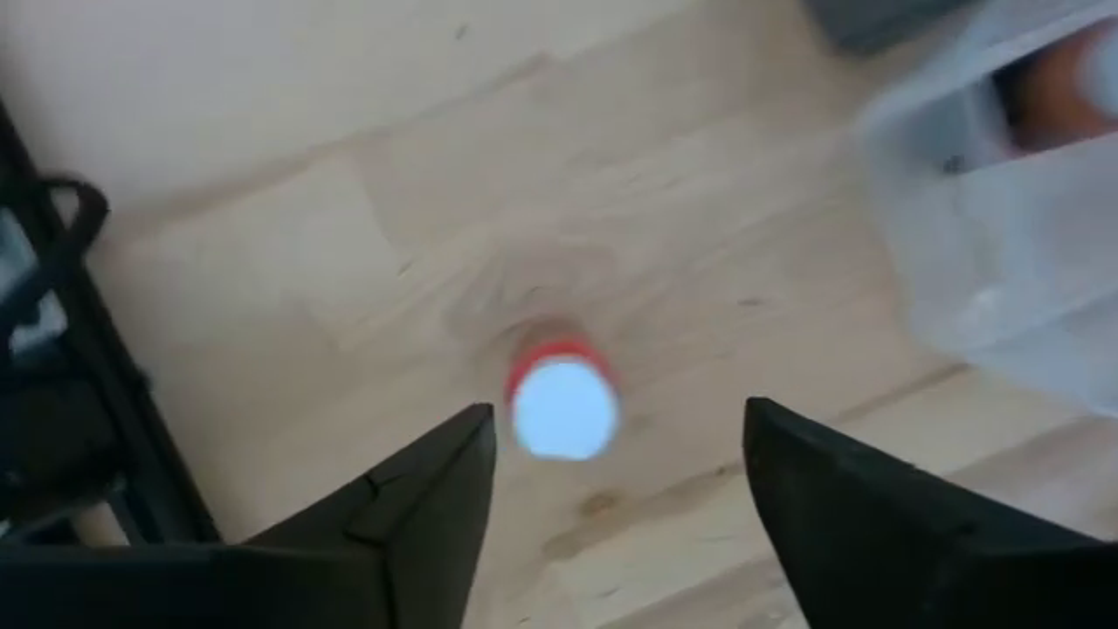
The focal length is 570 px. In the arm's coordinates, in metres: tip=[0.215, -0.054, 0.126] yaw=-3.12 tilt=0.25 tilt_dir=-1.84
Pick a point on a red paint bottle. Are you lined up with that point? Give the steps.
Red paint bottle: at (563, 400)
Spot straight below the gripper: (589, 373)
Gap right in the picture ≈ -0.007 m
Gap up in the picture ≈ -0.008 m
Picture right, in the arm's axes = (cos(yaw), sin(yaw)) = (cos(-3.12), sin(-3.12)) = (-1.000, -0.022)
Picture up, in the arm's axes = (-sin(yaw), cos(yaw)) = (0.022, -1.000)
Move = gap right × picture right + gap up × picture up = -0.007 × (-1.000, -0.022) + (-0.008) × (0.022, -1.000) = (0.007, 0.008) m
Target = tip + move = (0.215, -0.054) + (0.007, 0.008) = (0.222, -0.046) m
Length of the move = √(0.007² + 0.008²) = 0.011 m
Lined up (within 0.02 m)? 0.011 < 0.02, so yes
